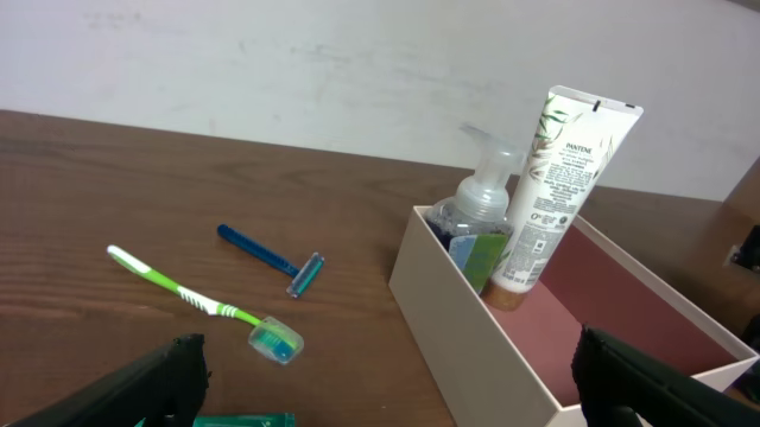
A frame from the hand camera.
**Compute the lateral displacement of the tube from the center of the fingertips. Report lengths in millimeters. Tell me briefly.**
For the tube: 158 millimeters to the right.

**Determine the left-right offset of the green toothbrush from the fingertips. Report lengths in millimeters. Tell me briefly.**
From here, 80 millimeters to the left.

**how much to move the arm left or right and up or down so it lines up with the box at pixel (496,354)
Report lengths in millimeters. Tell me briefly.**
About 67 millimeters to the right and 101 millimeters down.

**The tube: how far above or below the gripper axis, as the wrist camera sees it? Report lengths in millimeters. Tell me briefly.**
About 6 millimeters up.

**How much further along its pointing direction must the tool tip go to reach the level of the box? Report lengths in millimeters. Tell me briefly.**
Something like 96 millimeters.

